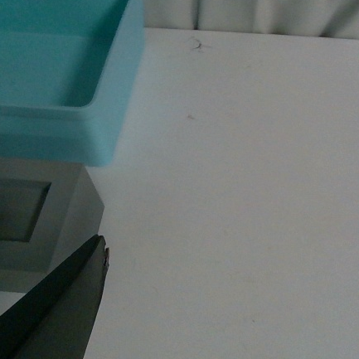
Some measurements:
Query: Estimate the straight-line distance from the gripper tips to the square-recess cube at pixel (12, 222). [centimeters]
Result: Approximately 20.6 cm
